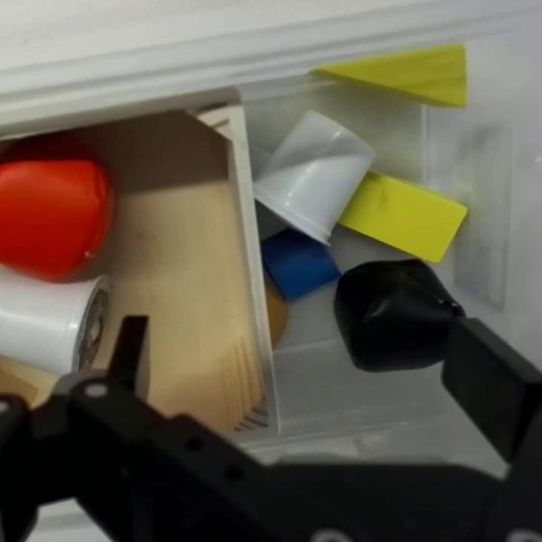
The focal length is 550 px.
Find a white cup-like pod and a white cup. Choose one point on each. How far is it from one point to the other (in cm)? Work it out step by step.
White cup-like pod: at (28, 320), depth ~ 21.9 cm
White cup: at (315, 173), depth ~ 23.2 cm
Difference across the image ~ 13.1 cm
Depth difference = 23.2 - 21.9 = 1.3 cm
Distance = sqrt(difference across the image**2 + depth difference**2) = sqrt(13.1**2 + 1.3**2) = 13.2 cm
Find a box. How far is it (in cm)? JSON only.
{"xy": [184, 263], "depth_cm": 25.2}
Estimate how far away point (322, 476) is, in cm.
9.3
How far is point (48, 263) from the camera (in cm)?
21.0
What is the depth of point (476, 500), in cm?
8.7
